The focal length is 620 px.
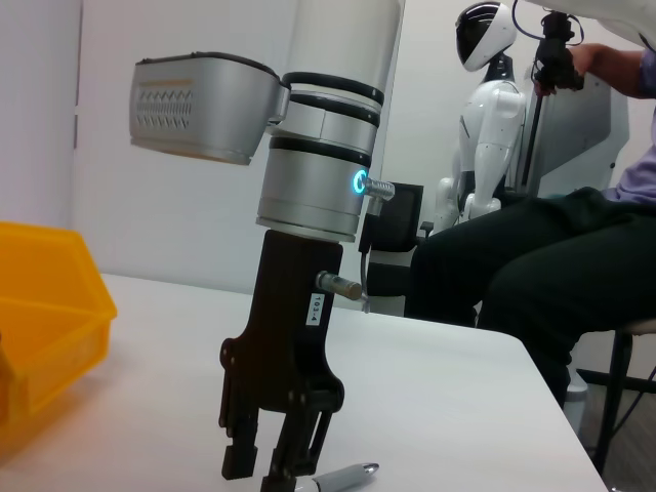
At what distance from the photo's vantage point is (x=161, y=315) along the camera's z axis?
2.271 feet

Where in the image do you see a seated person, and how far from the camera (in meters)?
[544,256], 1.020 meters

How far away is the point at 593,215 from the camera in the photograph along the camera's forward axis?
1.173 m

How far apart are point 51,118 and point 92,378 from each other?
387 millimetres

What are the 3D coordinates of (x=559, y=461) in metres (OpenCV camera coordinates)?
(0.176, 0.158, 0.467)

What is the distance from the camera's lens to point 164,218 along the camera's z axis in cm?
82.2

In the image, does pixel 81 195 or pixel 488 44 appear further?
pixel 488 44

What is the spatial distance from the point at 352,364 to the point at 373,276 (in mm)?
1742

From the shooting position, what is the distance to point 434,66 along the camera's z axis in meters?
2.552

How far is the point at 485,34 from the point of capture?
1946mm

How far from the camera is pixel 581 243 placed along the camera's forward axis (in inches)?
39.90

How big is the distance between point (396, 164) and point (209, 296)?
6.414 feet

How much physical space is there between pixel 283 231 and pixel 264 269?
0.022 m

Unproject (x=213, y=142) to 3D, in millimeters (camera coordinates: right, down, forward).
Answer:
(-48, -48, 281)

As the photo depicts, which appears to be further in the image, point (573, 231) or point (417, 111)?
point (417, 111)

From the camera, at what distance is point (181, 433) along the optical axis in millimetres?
443

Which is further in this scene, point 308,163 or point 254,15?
point 254,15

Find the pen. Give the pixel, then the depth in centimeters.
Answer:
(343, 477), 40.8 centimeters

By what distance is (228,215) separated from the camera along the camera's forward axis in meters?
0.812
